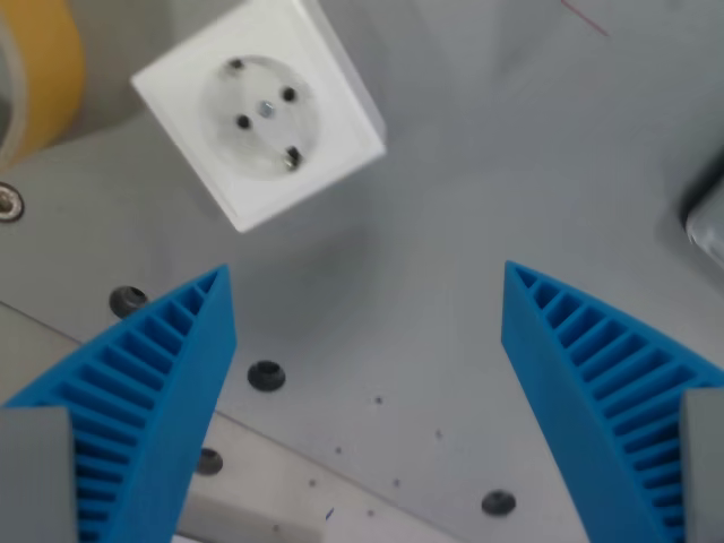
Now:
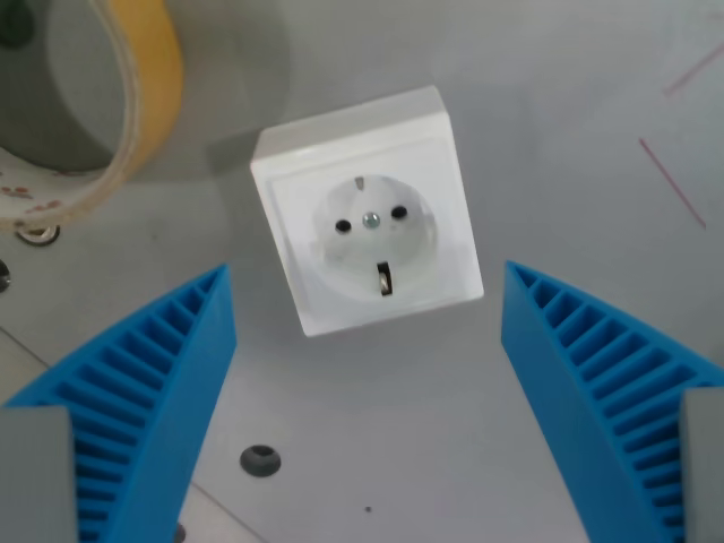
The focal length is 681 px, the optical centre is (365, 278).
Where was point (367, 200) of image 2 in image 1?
[254, 90]
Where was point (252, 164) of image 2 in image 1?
[133, 79]
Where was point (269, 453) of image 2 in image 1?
[272, 366]
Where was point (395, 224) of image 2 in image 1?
[289, 107]
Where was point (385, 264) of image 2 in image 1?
[292, 148]
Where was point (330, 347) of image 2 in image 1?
[292, 252]
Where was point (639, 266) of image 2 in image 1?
[557, 92]
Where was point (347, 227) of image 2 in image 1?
[248, 123]
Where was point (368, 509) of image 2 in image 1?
[379, 399]
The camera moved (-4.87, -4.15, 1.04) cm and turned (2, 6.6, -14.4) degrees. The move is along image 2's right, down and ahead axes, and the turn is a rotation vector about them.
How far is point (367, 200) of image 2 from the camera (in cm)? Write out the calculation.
Same point in image 1: (254, 90)
Lens distortion: small
Without the rotation = (254, 90) rotated by (-2, -6.6, 14.4) degrees = (222, 80)
Parallax in x = 222 - 367 = -145 px
Pixels from centre = 222 - 365 = -143 px
Depth = (focal length * move right - pixels from centre * move ahead) / parallax = (681 * (-4.87) - (-143) * 1.04) / (-145) = (-3316.47 - (-148.72)) / (-145) = -3167.75 / (-145) = 21.8 cm
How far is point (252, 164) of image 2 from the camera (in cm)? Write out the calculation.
Same point in image 1: (133, 79)
Lens distortion: small
Without the rotation = (133, 79) rotated by (-2, -6.6, 14.4) degrees = (102, 34)
Parallax in x = 102 - 252 = -150 px
Pixels from centre = 102 - 365 = -263 px
Depth = (focal length * move right - pixels from centre * move ahead) / parallax = (681 * (-4.87) - (-263) * 1.04) / (-150) = (-3316.47 - (-273.52)) / (-150) = -3042.95 / (-150) = 20.3 cm
